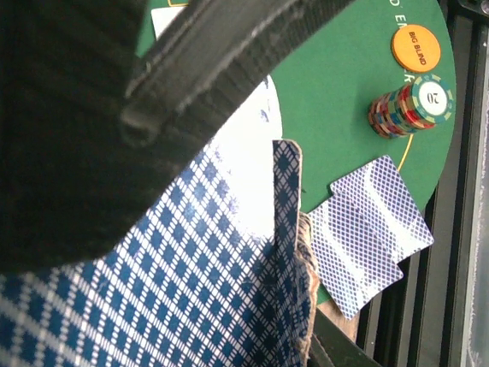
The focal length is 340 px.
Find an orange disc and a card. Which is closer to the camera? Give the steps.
Orange disc: at (415, 47), depth ≈ 31.6 cm
Card: at (358, 266), depth ≈ 26.6 cm
Depths: 26.6 < 31.6
Answer: card
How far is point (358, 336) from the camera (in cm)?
27.1
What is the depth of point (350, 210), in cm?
26.7
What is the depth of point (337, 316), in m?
0.26
